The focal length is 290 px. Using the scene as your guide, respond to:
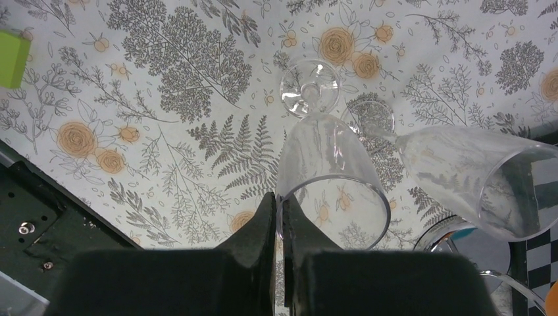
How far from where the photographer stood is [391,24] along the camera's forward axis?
0.311m

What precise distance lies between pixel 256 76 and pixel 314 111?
77 mm

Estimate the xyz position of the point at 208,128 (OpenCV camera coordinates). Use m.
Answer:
(-0.083, -0.037, 0.320)

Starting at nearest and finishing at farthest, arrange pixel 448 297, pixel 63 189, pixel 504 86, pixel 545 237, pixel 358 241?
1. pixel 448 297
2. pixel 358 241
3. pixel 63 189
4. pixel 504 86
5. pixel 545 237

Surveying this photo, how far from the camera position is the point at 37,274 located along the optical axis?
1.118 ft

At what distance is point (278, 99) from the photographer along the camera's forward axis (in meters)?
0.320

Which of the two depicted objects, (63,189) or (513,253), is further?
(513,253)

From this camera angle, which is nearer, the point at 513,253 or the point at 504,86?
the point at 504,86

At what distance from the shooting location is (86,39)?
282 mm

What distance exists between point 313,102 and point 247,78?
0.258 ft

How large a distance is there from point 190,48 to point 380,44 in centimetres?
20.6

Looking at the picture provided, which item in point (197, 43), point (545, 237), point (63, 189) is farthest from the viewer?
point (545, 237)

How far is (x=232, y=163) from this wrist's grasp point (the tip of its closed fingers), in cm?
19.5

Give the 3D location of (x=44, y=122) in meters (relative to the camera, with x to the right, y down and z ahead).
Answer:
(-0.252, -0.042, 0.299)

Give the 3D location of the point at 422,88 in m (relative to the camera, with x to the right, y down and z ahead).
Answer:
(0.167, -0.086, 0.336)

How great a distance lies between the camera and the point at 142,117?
30.9 centimetres

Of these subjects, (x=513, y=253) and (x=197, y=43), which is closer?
(x=197, y=43)

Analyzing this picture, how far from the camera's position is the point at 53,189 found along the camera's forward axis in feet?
1.049

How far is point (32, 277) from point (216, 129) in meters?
0.289

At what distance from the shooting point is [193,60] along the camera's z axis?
0.299 metres

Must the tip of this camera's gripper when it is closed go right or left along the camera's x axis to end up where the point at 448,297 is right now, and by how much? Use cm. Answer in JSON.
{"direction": "right", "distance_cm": 1.8}

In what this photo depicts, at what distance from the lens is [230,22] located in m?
0.293

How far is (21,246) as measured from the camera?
12.87 inches

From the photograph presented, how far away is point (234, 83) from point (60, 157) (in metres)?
0.209

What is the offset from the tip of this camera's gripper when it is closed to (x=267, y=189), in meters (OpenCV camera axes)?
(-0.017, 0.017, 0.200)

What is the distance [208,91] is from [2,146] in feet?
0.749

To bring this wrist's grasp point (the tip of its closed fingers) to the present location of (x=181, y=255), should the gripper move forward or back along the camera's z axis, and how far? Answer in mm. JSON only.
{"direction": "back", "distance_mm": 116}
